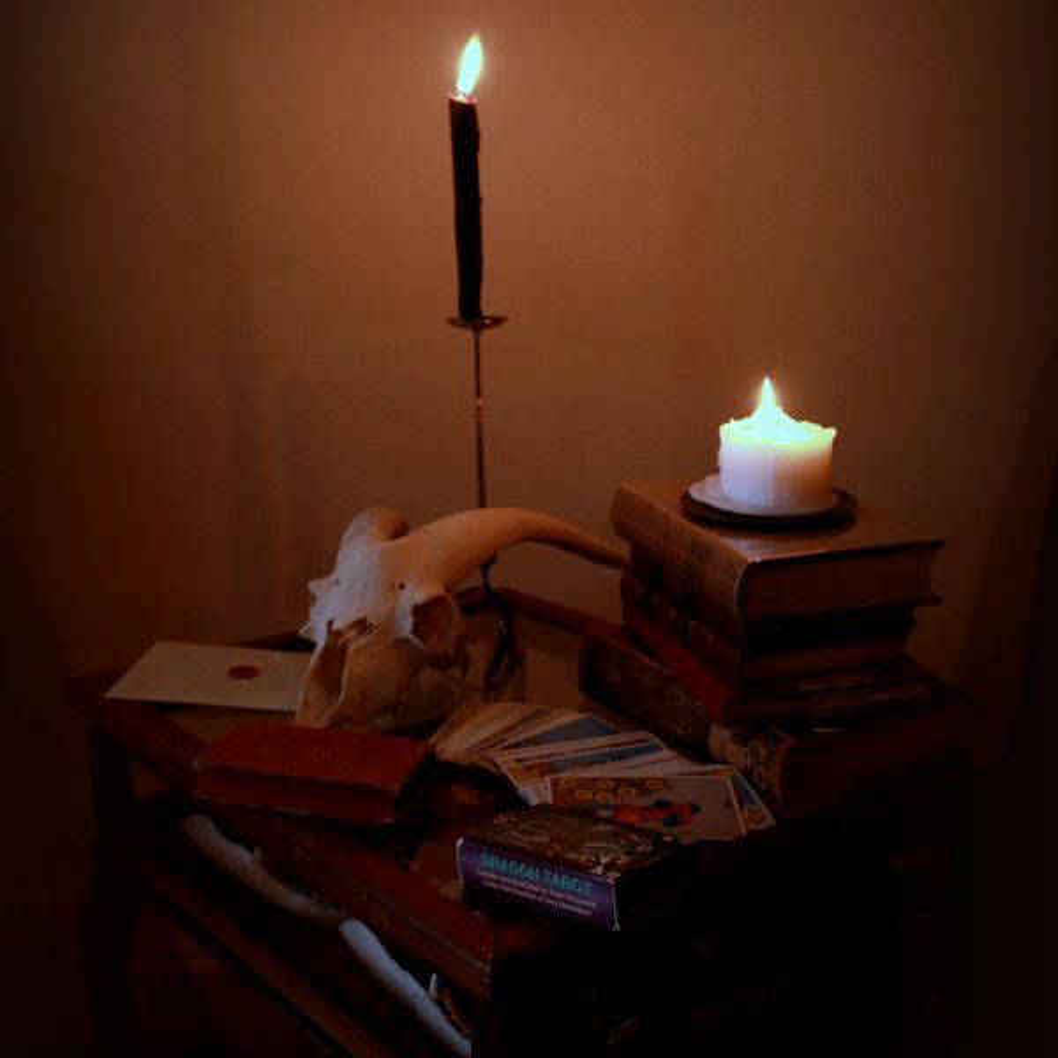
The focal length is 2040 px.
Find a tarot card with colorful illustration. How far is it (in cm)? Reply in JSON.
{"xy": [655, 803], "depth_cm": 119.7}
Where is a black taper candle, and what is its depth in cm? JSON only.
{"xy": [466, 203], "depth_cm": 136.1}
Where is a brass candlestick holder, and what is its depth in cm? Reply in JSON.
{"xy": [491, 595], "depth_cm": 148.1}
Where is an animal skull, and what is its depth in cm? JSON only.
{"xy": [408, 607], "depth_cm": 128.6}
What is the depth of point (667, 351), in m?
1.748
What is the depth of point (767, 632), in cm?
124.1
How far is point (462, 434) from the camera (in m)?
1.744
